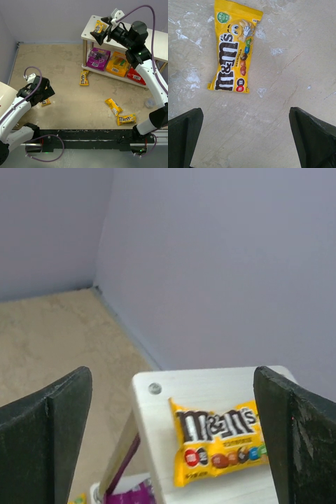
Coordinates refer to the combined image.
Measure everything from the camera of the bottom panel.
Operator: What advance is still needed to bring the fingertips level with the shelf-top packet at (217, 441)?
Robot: 0.7 centimetres
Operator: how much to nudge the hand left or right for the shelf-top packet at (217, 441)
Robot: 3.4 centimetres to the right
